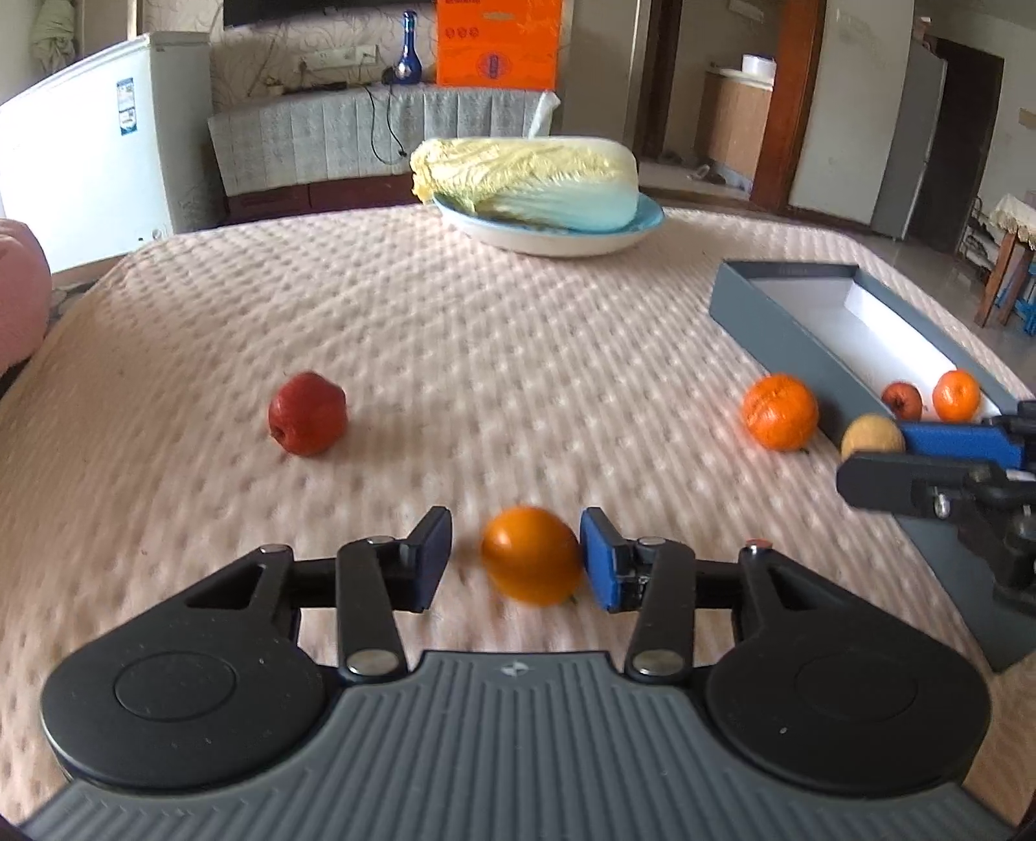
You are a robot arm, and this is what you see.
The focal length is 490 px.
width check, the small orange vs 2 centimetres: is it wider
yes
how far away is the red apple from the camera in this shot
18.8 centimetres
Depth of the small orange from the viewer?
13.7 centimetres
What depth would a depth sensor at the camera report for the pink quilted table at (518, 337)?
28.1 centimetres
